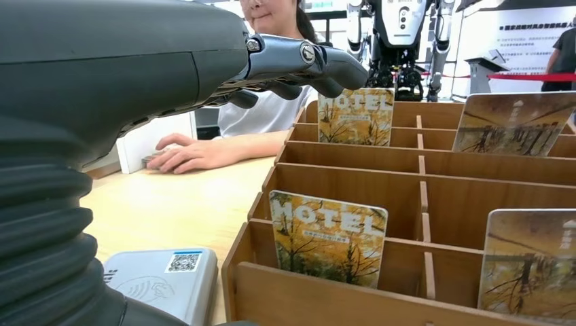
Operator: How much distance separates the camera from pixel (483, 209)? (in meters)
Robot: 0.176 meters
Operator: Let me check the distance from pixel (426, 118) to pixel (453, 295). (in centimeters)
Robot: 13.5 centimeters
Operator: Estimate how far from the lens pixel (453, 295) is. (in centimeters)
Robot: 14.9 centimeters
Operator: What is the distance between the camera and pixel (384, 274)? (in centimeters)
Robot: 15.4 centimeters
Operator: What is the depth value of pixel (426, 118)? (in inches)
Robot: 9.1 inches
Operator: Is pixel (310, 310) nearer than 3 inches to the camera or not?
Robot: Nope
